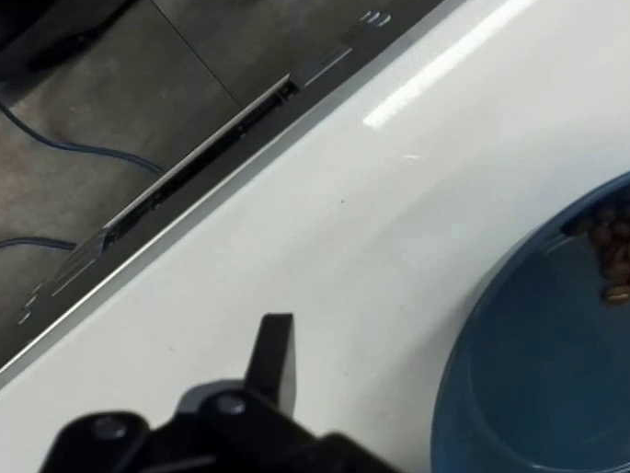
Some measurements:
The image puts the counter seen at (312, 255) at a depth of 10 in.
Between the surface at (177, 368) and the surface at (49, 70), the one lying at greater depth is the surface at (49, 70).
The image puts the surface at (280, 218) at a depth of 10 in.
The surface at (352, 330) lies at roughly 10 in from the camera.
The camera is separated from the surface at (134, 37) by 41 in.
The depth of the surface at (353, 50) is 12 in.
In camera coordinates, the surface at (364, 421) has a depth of 11 in.
